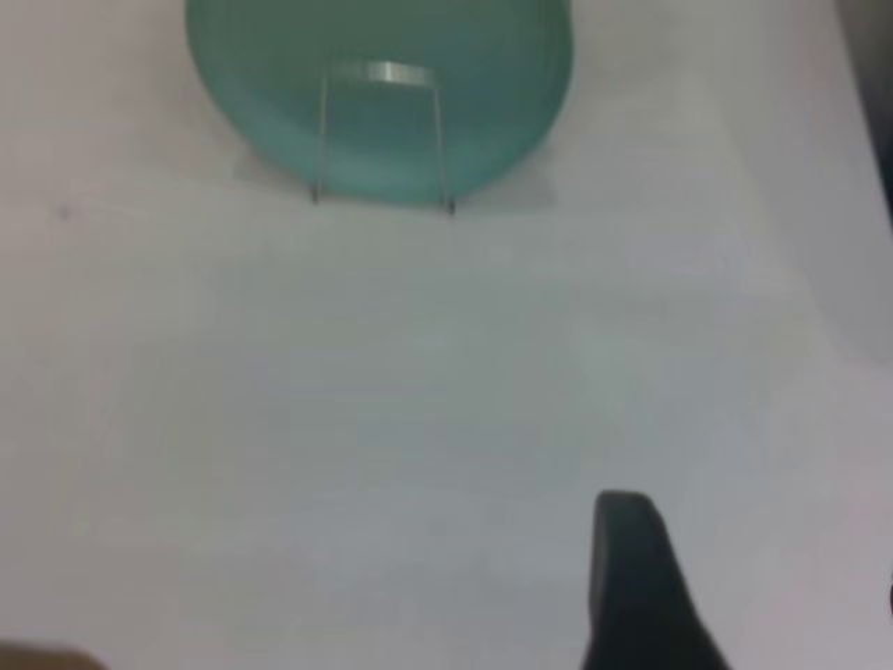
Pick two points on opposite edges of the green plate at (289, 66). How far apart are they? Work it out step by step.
Real size ≈ 21.0 cm
Opposite edges: (216, 101), (561, 101)
Size in pixels = 561 - 216 = 345 px
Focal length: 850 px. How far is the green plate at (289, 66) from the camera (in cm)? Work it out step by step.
Depth = focal length * real size / size in pixels = 850 * 21.0 / 345 = 51.7 cm
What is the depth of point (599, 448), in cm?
46.0
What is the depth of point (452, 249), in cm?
51.8
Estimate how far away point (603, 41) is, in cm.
61.0
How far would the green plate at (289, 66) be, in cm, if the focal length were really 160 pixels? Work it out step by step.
Depth = focal length * real size / size in pixels = 160 * 21.0 / 345 = 9.7 cm
